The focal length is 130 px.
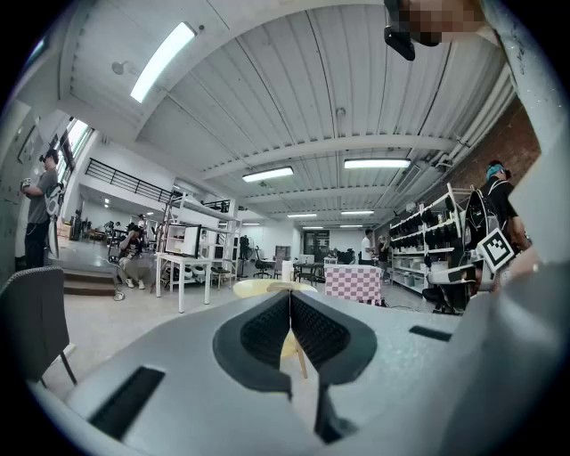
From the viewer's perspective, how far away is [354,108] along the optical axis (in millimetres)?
1391

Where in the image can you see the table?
[263,288]

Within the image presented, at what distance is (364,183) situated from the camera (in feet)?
10.86

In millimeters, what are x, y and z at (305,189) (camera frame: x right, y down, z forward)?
(551, -1129, 4017)

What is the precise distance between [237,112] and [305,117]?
3.369ft

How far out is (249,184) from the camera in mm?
3909

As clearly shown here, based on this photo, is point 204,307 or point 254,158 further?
point 254,158

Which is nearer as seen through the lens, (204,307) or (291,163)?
(204,307)

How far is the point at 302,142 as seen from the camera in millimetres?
2196

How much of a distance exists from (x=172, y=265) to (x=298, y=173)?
345.0 cm

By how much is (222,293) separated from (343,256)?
4470 millimetres

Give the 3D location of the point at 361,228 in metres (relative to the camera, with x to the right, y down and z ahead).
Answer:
(2.996, 0.101, 5.038)

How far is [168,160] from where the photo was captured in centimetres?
230.0

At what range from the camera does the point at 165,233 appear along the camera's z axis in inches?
79.36

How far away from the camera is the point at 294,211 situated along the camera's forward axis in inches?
210.52

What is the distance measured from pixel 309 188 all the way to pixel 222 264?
142.95 inches

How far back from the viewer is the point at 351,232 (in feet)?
16.79

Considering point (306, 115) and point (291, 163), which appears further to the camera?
point (291, 163)
